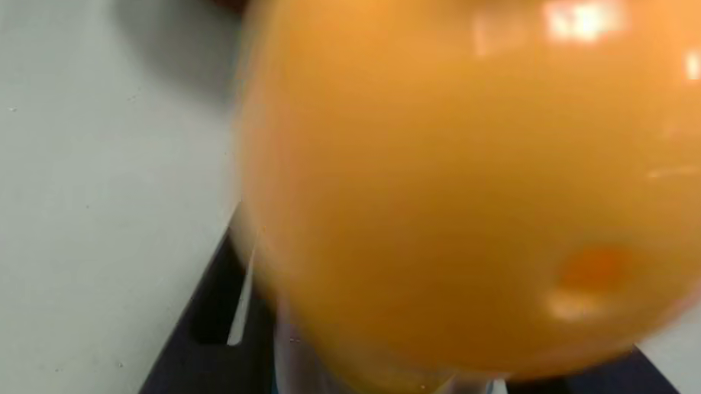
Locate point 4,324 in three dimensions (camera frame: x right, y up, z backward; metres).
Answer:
(-0.091, -0.034, -0.126)

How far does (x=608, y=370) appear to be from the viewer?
0.276 feet

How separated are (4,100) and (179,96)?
0.053 meters

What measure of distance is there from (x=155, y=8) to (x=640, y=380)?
0.558 ft

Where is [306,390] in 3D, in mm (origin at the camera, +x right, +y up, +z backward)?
(-10, -44, -111)

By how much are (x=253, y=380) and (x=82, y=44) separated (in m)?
0.132

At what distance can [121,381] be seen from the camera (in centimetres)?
12.4

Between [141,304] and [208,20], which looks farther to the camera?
[208,20]

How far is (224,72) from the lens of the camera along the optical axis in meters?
0.160

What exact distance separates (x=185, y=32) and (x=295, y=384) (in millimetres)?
119

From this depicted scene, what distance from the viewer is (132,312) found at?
0.131 m

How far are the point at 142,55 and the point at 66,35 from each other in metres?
0.026

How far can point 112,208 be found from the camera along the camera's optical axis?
0.459 ft

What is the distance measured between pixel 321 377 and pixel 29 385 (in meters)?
0.077

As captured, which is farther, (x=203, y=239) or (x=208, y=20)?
(x=208, y=20)

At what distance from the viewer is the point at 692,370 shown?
14.2 cm

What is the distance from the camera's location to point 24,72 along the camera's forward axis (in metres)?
0.152

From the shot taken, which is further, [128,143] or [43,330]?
[128,143]

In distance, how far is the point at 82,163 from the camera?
144mm

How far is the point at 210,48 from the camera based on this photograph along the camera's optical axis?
0.162 meters

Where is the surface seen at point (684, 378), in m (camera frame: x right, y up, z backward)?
(0.096, -0.052, -0.141)
